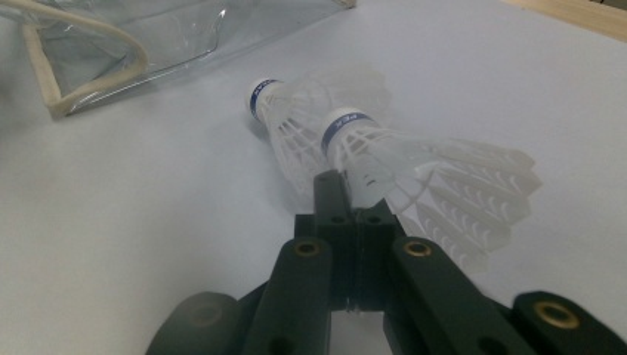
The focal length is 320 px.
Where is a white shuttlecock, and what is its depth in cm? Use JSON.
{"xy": [290, 107], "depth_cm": 16.1}
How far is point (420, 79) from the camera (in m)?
0.210
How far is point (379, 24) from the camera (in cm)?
25.7
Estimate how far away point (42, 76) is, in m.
0.226
